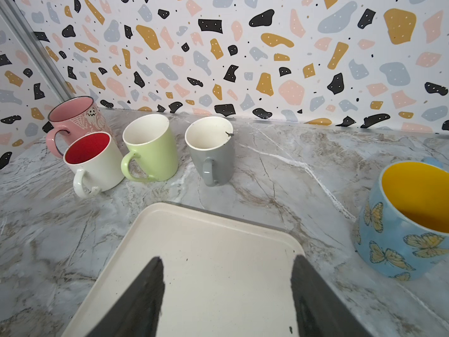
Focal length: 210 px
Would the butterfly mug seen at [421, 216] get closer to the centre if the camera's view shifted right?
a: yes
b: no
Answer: a
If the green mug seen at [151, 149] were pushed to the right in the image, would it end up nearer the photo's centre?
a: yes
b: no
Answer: a
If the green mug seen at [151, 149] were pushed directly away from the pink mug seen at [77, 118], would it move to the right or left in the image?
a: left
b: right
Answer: b
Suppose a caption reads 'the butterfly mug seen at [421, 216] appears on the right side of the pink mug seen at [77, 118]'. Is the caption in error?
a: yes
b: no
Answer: b
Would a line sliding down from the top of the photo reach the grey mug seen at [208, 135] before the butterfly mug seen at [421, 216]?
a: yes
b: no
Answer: a
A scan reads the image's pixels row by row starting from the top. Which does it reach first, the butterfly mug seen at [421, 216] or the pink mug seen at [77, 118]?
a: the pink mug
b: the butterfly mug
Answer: a
